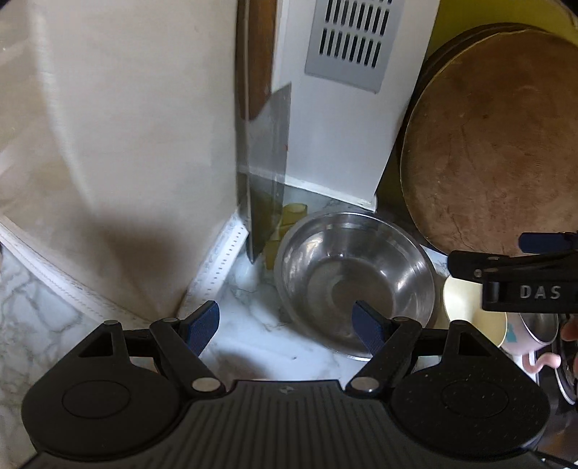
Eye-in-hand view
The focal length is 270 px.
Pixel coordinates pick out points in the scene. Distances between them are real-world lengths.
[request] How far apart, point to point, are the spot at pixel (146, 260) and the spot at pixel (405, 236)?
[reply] 0.286 m
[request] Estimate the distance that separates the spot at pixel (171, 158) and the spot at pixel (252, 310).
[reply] 0.197 m
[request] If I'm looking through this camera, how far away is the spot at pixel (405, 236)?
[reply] 0.311 m
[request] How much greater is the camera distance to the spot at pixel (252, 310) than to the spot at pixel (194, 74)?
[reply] 0.167 m
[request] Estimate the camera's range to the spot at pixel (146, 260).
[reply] 0.141 m
